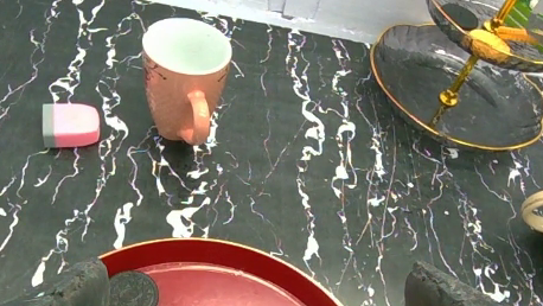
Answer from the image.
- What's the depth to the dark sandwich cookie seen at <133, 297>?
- About 16.1in
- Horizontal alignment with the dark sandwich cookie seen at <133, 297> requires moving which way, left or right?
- Left
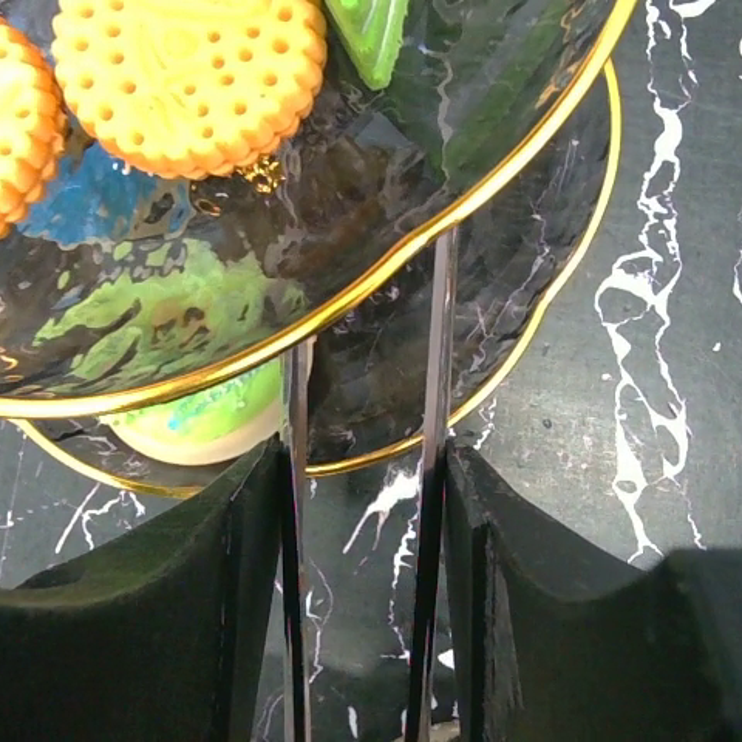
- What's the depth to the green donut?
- About 7.6in
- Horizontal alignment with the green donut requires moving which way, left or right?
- Left
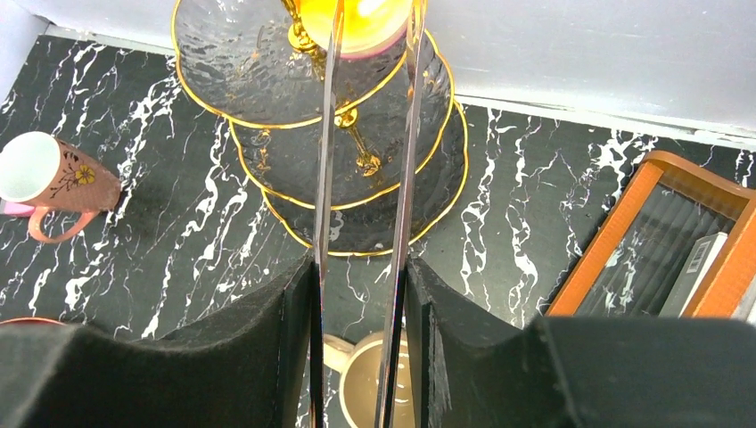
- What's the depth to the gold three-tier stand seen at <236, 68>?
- About 9.3in
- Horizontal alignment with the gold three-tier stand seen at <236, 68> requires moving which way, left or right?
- Left
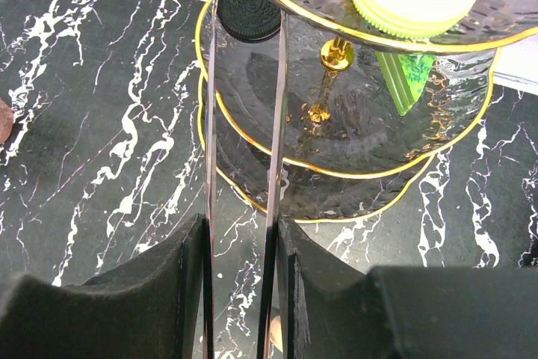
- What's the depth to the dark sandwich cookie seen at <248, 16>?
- About 5.8in
